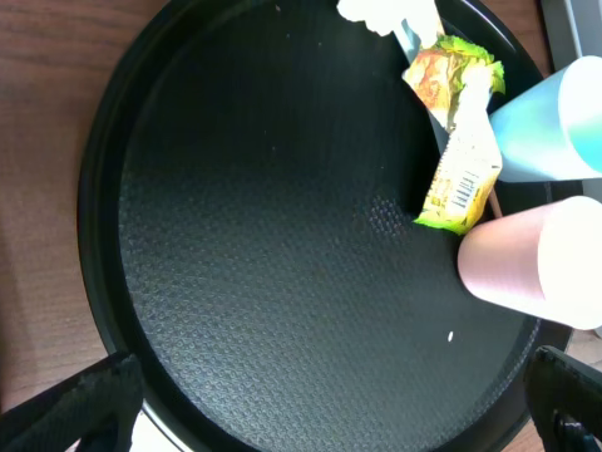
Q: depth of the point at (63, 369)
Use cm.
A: 21.4 centimetres.
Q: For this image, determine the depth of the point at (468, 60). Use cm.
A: 25.3 centimetres.
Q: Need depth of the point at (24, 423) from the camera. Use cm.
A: 6.4 centimetres.
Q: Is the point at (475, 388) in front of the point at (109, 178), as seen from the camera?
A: No.
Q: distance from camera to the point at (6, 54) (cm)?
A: 21.8 centimetres.
